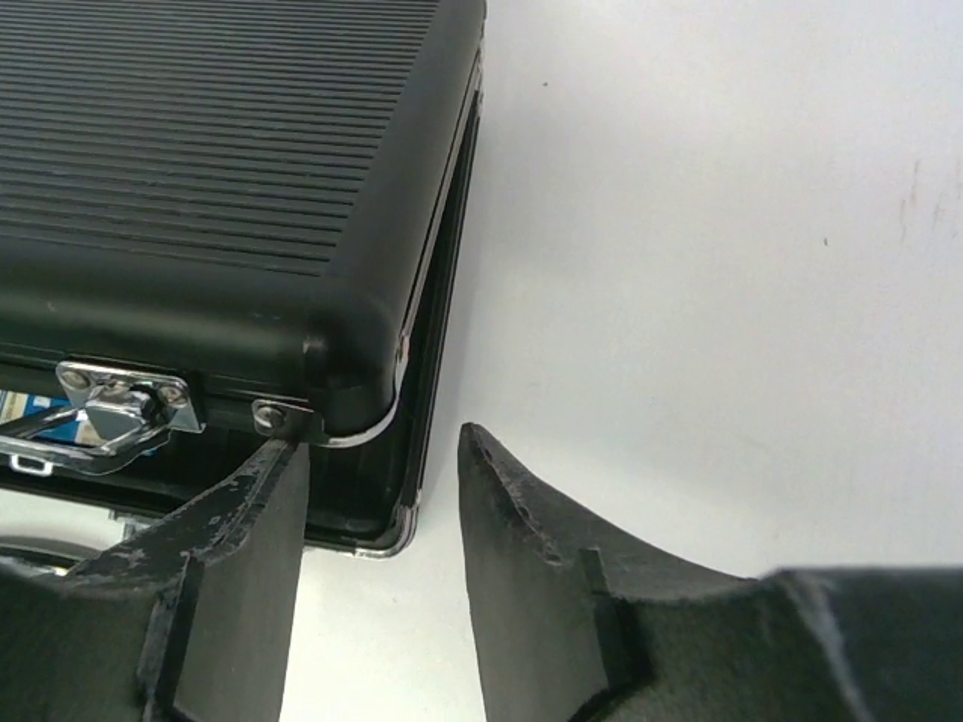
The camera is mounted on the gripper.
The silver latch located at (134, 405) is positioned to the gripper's left.
